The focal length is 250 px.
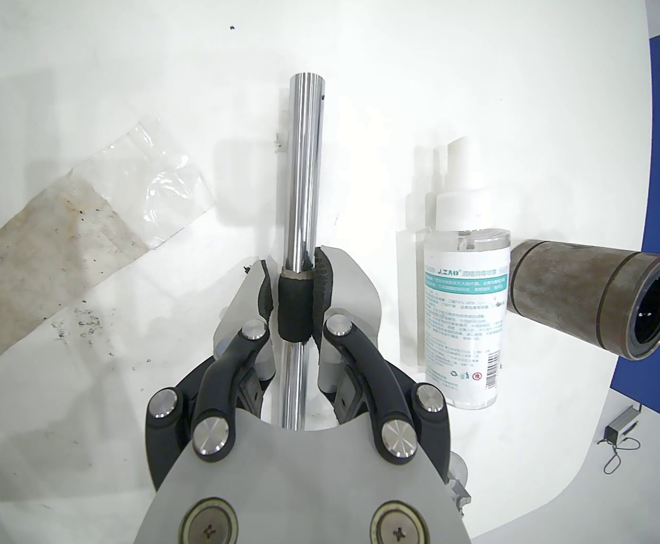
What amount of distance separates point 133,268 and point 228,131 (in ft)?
0.25

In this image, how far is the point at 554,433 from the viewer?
9.09 inches

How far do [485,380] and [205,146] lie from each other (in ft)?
0.58

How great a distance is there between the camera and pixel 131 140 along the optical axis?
0.10 m

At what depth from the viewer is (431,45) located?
121 mm

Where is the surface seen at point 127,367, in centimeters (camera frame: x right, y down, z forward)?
(-10.0, 4.7, 11.5)

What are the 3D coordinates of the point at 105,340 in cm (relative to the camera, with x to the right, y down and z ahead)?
(-10.7, 3.3, 11.0)

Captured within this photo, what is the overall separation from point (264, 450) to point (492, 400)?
0.13 metres

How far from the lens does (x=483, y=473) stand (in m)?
0.21

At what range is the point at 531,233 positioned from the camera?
16.6cm

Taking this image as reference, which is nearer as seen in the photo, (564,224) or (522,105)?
(522,105)

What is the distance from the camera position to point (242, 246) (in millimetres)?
118

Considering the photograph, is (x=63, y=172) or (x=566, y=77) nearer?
(x=63, y=172)

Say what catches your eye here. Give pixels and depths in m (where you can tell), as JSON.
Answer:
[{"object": "white table", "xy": [127, 59], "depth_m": 0.089}, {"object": "crumpled clear plastic strip", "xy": [152, 174]}, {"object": "clear spray bottle", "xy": [463, 310]}, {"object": "polished steel rod", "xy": [304, 153], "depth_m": 0.107}, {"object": "dark metal sleeve", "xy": [581, 302], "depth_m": 0.119}]

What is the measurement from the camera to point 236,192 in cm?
11.2

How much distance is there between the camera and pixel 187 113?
100 millimetres

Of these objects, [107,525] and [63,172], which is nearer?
[63,172]

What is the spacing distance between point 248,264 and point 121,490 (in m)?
0.15
